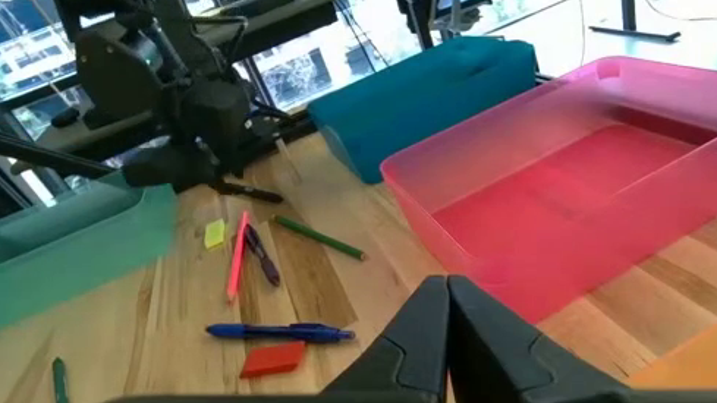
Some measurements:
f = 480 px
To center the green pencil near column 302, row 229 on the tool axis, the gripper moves 0.117 m to the left and 0.131 m down.
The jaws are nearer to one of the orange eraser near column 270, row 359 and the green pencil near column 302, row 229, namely the orange eraser.
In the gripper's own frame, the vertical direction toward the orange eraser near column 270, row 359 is down.
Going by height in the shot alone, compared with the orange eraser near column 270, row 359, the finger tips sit higher.
